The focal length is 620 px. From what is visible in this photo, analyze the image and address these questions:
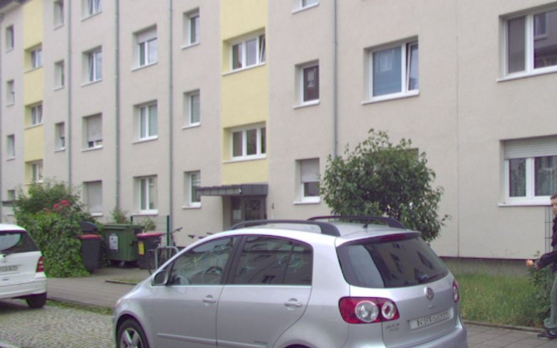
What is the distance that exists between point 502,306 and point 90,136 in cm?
2298

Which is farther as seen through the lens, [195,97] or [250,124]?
[195,97]

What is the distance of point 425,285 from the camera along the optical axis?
485 cm

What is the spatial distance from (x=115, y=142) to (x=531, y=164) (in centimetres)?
1754

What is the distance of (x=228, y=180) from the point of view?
2037cm

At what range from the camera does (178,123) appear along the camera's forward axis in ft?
74.2

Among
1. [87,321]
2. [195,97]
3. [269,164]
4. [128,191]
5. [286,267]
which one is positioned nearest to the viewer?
[286,267]

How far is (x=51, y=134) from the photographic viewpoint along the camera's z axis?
30.3m

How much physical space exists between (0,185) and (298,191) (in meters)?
22.4

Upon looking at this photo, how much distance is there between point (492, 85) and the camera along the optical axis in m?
13.4

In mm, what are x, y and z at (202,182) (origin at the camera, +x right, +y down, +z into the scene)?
(-2478, 311, 21375)

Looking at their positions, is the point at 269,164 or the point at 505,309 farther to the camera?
the point at 269,164

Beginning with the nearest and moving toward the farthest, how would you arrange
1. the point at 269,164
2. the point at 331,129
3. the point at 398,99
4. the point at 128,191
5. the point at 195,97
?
the point at 398,99
the point at 331,129
the point at 269,164
the point at 195,97
the point at 128,191

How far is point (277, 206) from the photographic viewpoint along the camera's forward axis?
18579mm

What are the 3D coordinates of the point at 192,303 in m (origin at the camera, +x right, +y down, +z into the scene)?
(-0.78, 1.16, 5.78)

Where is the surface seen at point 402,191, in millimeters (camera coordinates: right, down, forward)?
(2410, 332, 11775)

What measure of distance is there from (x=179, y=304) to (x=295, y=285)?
148cm

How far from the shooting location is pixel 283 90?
61.0 ft

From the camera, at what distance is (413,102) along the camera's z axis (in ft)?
49.3

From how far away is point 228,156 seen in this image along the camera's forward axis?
20.8 m

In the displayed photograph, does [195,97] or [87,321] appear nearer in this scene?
[87,321]

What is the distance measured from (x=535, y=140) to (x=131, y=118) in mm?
16530

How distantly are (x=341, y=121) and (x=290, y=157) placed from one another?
2160mm
